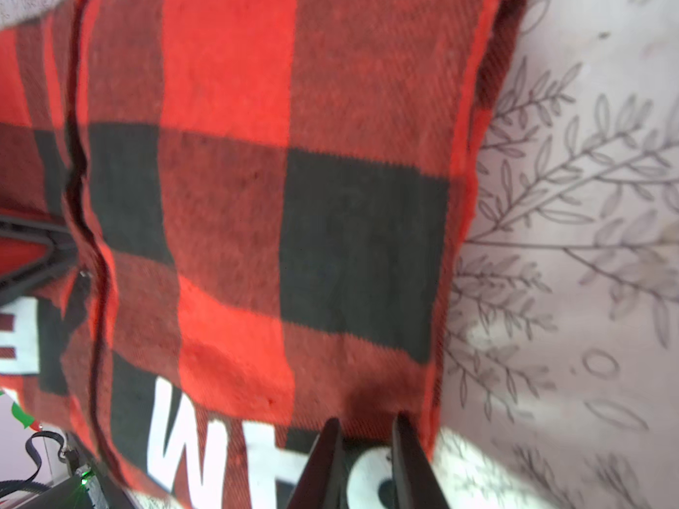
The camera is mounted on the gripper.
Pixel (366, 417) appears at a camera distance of 10 centimetres.
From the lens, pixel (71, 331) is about 18 centimetres away.
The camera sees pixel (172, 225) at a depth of 11 centimetres.
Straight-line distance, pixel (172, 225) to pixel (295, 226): 5 centimetres.
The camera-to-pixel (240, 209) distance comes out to 10 centimetres.
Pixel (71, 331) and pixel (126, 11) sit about 14 centimetres from each other.
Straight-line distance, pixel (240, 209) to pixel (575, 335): 9 centimetres.
